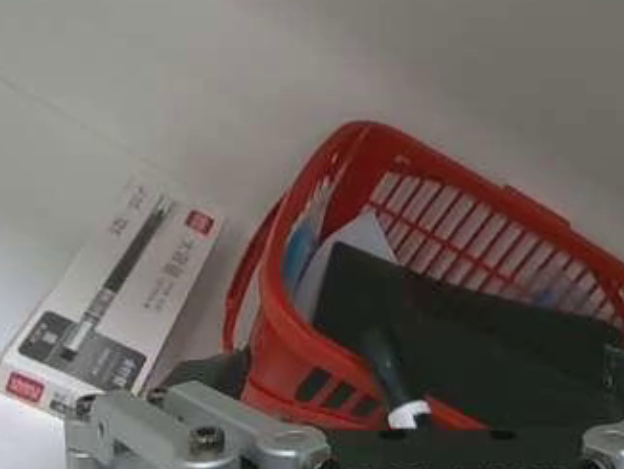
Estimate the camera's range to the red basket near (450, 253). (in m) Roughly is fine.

around 0.44 m

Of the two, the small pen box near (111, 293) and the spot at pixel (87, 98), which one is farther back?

the spot at pixel (87, 98)

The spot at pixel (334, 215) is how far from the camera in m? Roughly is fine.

around 0.42 m

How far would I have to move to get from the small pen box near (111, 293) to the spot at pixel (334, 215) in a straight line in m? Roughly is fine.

around 0.12 m

